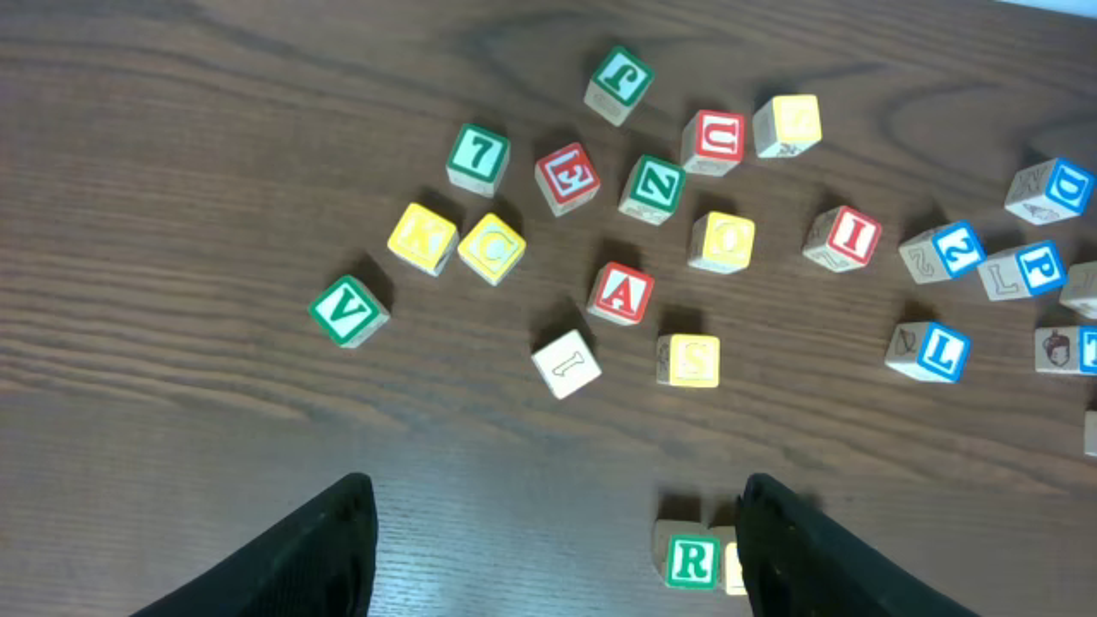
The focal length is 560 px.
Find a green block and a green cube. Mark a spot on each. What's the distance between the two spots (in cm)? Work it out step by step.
Green block: pixel (695, 549), depth ≈ 32.0 cm
Green cube: pixel (657, 179), depth ≈ 33.7 cm
Offset in the image plane ≈ 21.8 cm
Depth offset = 33.7 - 32.0 = 1.7 cm
Total distance = sqrt(offset in the image plane^2 + depth offset^2) = sqrt(21.8^2 + 1.7^2) = 21.9 cm
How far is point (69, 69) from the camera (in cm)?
33.8
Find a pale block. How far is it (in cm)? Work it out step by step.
Position in the image: (566, 362)
Edges: (543, 379), (588, 351)
Size in pixels = sqrt((588 - 543)^2 + (379 - 351)^2) = 53 px
Physical size ≈ 3.1 cm
Depth = focal length * physical size / size in pixels = 560 * 3.1 / 53 = 32.8 cm
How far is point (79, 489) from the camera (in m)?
0.32
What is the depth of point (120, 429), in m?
0.32
